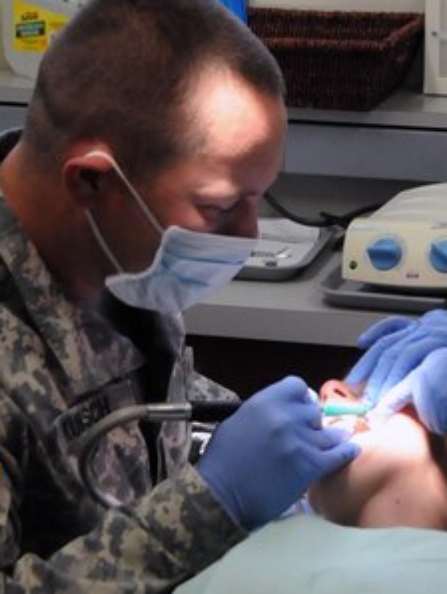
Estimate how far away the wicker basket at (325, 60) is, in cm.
280.5
